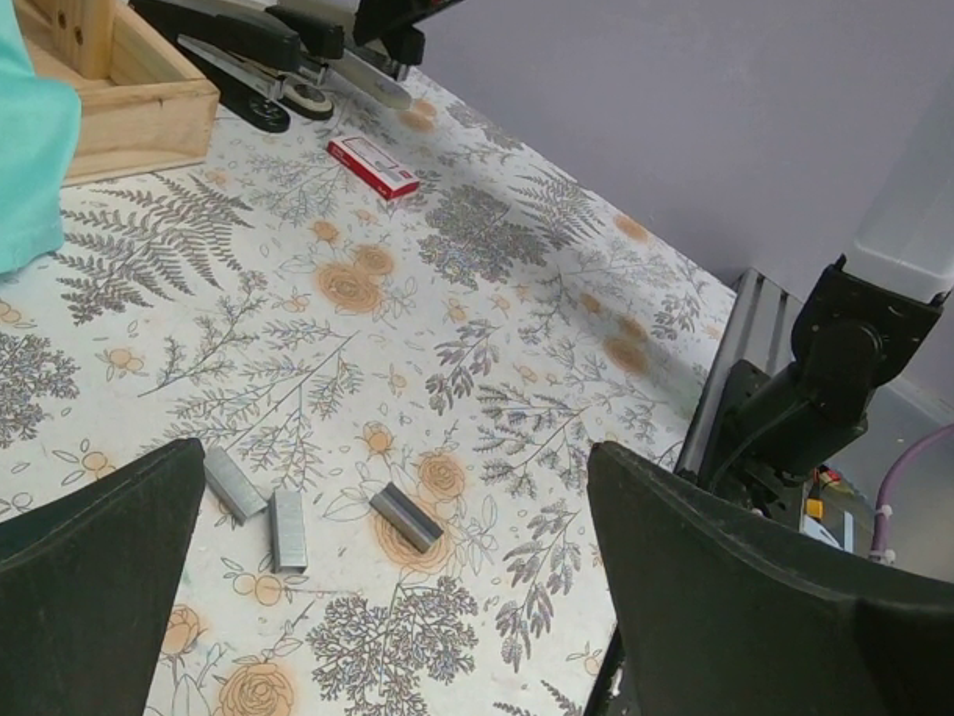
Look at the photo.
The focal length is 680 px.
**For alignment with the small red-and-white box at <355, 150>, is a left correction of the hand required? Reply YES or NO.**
YES.

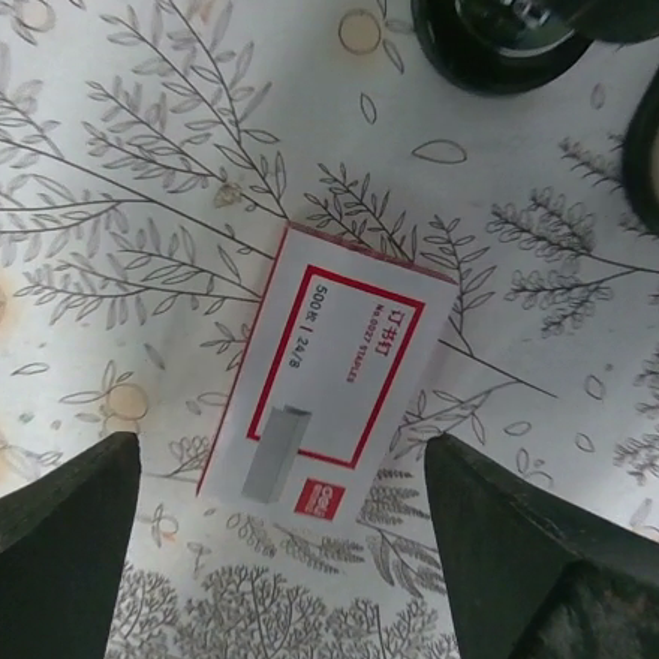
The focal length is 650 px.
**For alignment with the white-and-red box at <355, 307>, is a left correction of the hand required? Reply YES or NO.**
NO.

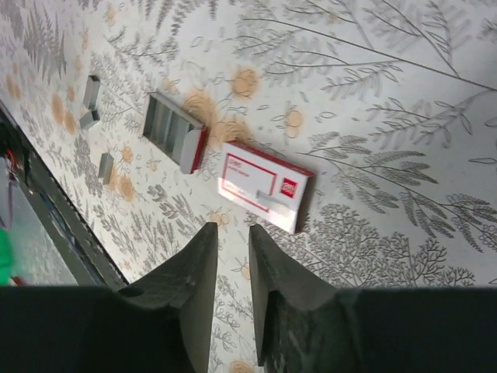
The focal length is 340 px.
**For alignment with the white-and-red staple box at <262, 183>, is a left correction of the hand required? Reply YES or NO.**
NO.

